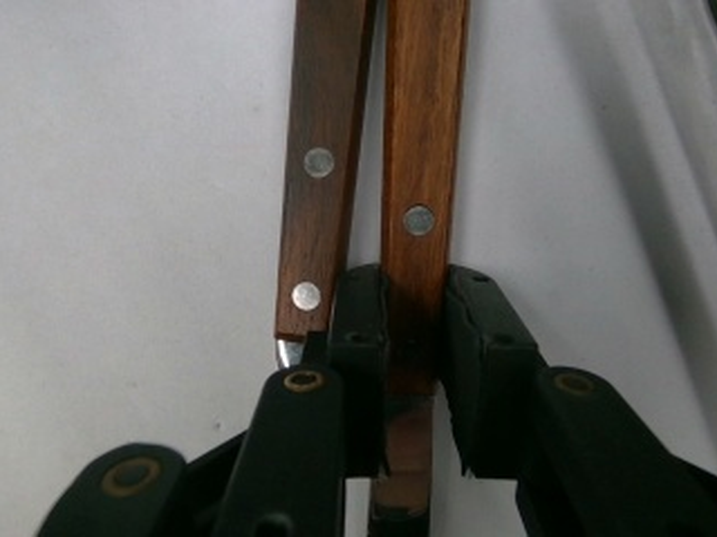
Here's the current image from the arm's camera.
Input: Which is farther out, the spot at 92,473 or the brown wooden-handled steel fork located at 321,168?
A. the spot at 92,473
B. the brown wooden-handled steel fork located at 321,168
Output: B.
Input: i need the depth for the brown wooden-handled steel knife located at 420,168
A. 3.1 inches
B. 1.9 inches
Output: A.
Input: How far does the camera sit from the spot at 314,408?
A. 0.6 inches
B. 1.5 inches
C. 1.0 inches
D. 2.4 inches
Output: D.
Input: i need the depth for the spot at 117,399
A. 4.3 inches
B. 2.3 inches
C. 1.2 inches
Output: A.
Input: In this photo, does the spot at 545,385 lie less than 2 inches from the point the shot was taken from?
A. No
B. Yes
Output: A.
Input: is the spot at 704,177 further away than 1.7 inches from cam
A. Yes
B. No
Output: A.
